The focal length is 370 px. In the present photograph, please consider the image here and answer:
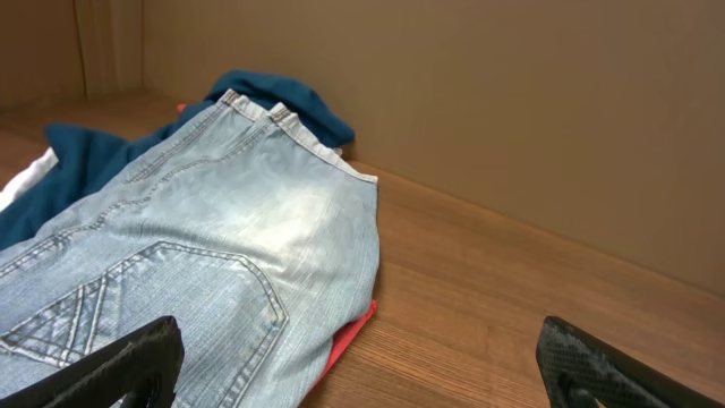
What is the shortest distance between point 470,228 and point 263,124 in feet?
1.097

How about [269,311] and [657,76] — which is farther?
[657,76]

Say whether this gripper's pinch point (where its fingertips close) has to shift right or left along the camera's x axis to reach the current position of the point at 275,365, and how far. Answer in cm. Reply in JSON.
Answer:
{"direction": "left", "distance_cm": 5.7}

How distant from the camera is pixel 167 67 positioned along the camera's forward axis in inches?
25.56

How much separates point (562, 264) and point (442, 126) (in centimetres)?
27.1

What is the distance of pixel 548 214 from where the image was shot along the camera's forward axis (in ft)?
1.961

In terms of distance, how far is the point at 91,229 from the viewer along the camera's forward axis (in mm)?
279

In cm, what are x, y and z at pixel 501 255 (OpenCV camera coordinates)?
(19.0, 7.0, 50.5)

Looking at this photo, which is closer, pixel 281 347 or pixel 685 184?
pixel 281 347

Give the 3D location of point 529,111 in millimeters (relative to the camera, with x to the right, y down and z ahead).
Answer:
(241, -135, 530)

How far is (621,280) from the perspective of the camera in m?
0.539

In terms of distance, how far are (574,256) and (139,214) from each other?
0.578 meters

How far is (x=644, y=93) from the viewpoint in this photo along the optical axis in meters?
0.482

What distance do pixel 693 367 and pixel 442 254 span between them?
0.998 feet

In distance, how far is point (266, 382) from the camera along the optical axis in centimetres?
23.1

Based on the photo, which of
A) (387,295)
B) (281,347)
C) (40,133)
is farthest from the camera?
(40,133)

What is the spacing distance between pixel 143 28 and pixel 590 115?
729mm

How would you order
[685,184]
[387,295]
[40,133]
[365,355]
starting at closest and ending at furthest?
[365,355], [387,295], [40,133], [685,184]

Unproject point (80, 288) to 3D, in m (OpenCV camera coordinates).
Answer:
(-0.176, 0.052, 0.227)

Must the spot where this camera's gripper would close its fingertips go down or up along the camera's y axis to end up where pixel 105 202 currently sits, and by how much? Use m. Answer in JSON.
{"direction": "up", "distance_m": 0.036}

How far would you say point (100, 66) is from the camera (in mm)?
591

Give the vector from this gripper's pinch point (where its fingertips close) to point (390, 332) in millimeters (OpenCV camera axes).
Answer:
(25, 81, 236)

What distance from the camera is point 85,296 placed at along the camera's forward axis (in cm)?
22.3

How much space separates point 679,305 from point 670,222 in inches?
4.79

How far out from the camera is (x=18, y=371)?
0.184 meters

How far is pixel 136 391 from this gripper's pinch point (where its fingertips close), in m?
0.052

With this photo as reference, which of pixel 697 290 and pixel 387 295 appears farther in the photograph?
pixel 697 290
